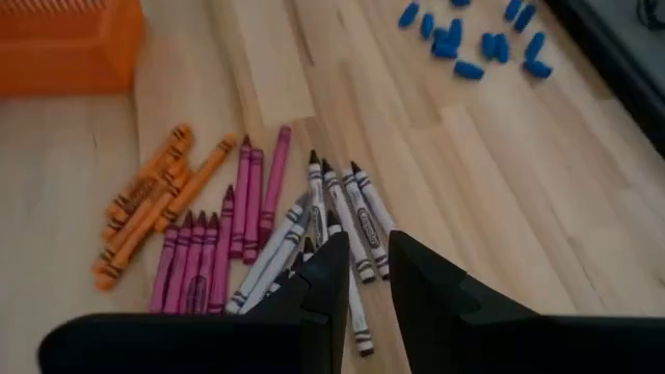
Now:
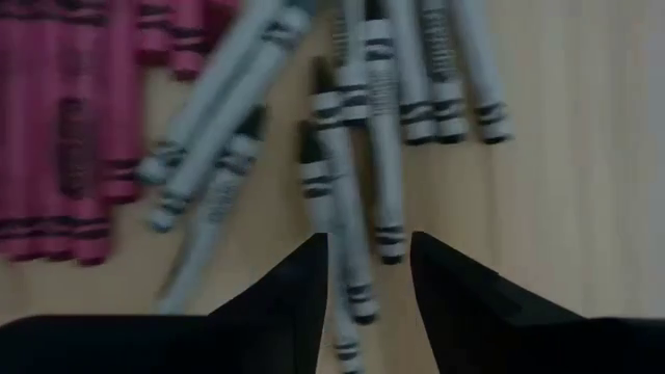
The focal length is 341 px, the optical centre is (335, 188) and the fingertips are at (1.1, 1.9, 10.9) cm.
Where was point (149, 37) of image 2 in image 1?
[235, 246]
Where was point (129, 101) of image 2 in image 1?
[223, 275]
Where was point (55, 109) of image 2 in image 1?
[192, 282]
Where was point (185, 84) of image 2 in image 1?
[249, 265]
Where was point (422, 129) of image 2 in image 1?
[367, 273]
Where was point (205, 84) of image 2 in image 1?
[258, 263]
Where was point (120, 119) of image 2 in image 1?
[218, 284]
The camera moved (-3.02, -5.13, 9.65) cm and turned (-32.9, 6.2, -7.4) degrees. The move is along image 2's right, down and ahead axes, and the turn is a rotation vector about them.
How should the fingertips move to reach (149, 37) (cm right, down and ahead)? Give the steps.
In image 1: (235, 246)
Lens distortion: small
Corrected for the turn = (235, 246) rotated by (32.9, -6.2, 7.4) degrees = (188, 21)
Parallax in x = 188 - 149 = 39 px
Pixels from centre = 188 - 335 = -147 px
Depth = (focal length * move right - pixels from centre * move ahead) / parallax = (341 * (-3.02) - (-147) * 9.65) / 39 = (-1029.82 - (-1418.55)) / 39 = 388.73 / 39 = 10.0 cm
Right of the camera = (x - centre x) * depth / focal length = (149 - 335) * 10.0 / 341 = -5.5 cm
Down from the camera = (y - centre y) * depth / focal length = (37 - 188) * 10.0 / 341 = -4.4 cm
Offset = (right, down, depth) - fingertips = (-5.5, -4.4, 10.0) - (1.1, 1.9, 10.9) = (-6.6, -6.3, -0.9) cm
Would the fingertips close on that exact spot? no
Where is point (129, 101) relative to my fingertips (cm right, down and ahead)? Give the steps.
In image 1: (223, 275)
Lens distortion: small
Corrected for the turn = (223, 275) rotated by (32.9, -6.2, 7.4) degrees = (177, 53)
Parallax in x = 177 - 129 = 48 px
Pixels from centre = 177 - 335 = -158 px
Depth = (focal length * move right - pixels from centre * move ahead) / parallax = (341 * (-3.02) - (-158) * 9.65) / 48 = (-1029.82 - (-1524.7)) / 48 = 494.88 / 48 = 10.3 cm
Right of the camera = (x - centre x) * depth / focal length = (129 - 335) * 10.3 / 341 = -6.2 cm
Down from the camera = (y - centre y) * depth / focal length = (101 - 188) * 10.3 / 341 = -2.6 cm
Offset = (right, down, depth) - fingertips = (-6.2, -2.6, 10.3) - (1.1, 1.9, 10.9) = (-7.3, -4.5, -0.6) cm
Would the fingertips close on that exact spot? no
